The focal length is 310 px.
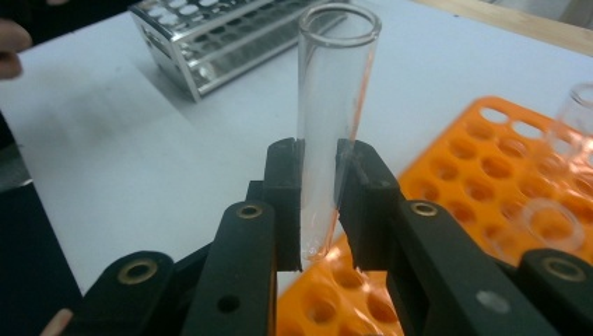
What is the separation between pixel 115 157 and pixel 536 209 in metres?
0.330

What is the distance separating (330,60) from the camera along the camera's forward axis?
6.3 cm

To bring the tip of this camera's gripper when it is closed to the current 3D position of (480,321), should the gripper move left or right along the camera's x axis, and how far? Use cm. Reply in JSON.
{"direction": "right", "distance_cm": 1.9}

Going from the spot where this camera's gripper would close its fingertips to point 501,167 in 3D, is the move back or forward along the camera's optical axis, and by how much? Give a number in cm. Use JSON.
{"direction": "forward", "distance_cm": 7.4}

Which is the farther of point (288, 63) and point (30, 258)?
point (288, 63)

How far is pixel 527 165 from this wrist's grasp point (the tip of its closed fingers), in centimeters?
15.2

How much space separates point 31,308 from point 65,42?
38.5cm

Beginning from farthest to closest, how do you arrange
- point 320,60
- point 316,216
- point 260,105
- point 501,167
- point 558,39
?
1. point 558,39
2. point 260,105
3. point 501,167
4. point 316,216
5. point 320,60

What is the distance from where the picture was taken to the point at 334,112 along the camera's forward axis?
0.235 feet

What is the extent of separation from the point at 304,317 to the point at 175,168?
18.5 centimetres

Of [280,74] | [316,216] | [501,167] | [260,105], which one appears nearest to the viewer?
[316,216]

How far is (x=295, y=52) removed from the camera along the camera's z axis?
1.214ft

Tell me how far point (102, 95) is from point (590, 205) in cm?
44.0

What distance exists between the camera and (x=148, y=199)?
255 millimetres

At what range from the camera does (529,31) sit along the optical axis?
0.393 metres

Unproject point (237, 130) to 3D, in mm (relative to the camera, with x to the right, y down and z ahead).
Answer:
(-57, -36, 296)

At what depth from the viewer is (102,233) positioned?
0.239 meters

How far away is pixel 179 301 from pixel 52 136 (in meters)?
0.347

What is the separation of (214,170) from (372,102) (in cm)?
16.7

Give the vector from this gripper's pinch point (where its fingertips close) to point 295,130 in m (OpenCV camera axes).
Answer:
(-0.009, -0.041, 0.177)

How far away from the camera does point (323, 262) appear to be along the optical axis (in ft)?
0.520

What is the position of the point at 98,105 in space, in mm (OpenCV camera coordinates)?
(-222, -70, 340)

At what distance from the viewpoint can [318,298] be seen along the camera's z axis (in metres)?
0.150

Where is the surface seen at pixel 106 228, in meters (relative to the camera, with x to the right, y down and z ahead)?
(-0.151, 0.049, 0.241)

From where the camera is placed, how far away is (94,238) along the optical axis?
23.6 cm

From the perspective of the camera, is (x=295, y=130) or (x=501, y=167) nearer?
(x=501, y=167)

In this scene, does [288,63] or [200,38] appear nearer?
[200,38]
